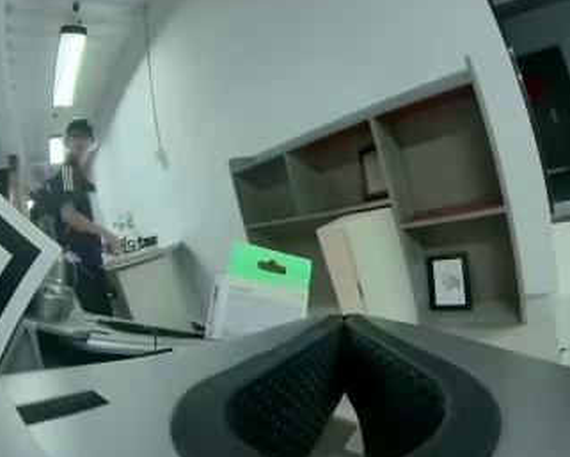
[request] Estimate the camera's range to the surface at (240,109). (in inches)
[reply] 42.2in.
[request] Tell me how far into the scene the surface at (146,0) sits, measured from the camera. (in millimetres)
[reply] 1593mm.
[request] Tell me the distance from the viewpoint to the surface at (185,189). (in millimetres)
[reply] 1575mm.
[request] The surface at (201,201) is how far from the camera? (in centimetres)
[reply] 146.9cm.
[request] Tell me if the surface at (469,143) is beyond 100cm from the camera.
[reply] No.
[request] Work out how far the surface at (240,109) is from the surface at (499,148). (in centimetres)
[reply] 97.2cm.
